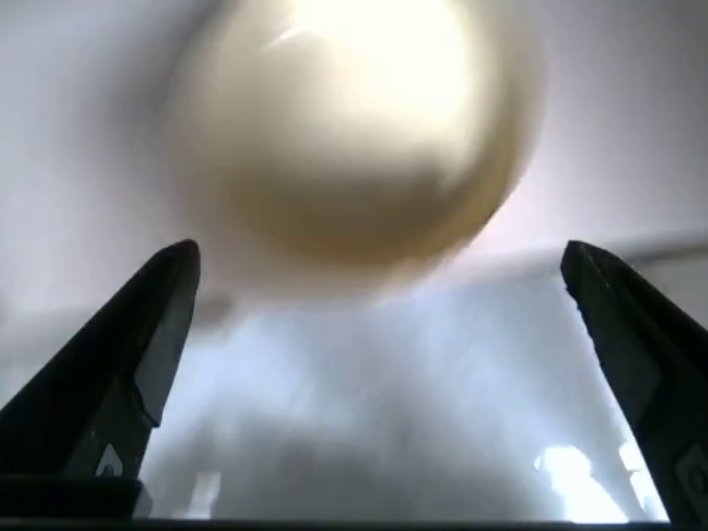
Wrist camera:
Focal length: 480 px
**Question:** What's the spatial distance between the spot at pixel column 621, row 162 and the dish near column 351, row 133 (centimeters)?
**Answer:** approximately 12 cm

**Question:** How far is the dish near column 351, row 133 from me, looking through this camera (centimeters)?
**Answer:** approximately 22 cm

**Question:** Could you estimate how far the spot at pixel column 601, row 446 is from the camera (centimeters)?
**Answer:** approximately 58 cm

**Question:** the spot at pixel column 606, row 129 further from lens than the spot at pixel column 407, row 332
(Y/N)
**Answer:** N

